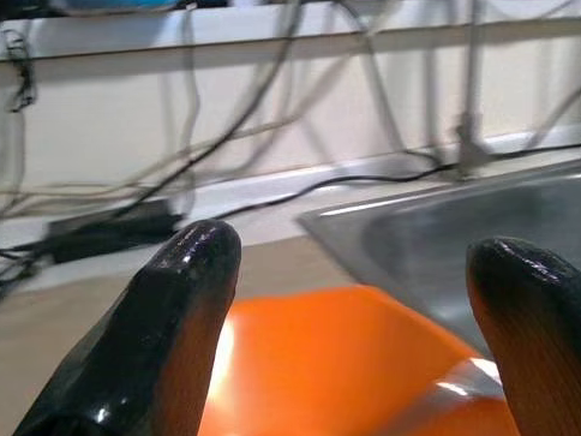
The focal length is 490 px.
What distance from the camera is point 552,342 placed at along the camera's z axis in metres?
0.07

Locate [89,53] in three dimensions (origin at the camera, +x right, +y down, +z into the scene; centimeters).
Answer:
(-21.4, -17.5, 52.3)

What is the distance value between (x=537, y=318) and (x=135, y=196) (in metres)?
0.55

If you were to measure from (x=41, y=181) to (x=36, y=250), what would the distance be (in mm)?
87

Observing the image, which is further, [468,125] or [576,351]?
[468,125]

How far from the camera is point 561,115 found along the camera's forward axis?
0.77 m

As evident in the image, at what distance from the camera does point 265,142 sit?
2.065 feet

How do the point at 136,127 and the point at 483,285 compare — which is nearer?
the point at 483,285

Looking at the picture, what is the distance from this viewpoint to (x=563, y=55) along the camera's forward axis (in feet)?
2.41

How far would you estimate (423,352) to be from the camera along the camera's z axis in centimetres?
23.9

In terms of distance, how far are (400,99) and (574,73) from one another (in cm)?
32.0

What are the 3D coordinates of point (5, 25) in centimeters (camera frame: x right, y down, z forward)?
(-27.9, -18.8, 48.3)

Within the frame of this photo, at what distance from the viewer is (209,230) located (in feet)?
0.32

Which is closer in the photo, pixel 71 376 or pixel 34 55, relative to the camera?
pixel 71 376

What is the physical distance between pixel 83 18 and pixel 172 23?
88 mm

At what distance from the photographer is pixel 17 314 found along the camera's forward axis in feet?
1.42

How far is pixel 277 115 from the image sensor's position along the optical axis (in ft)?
2.03
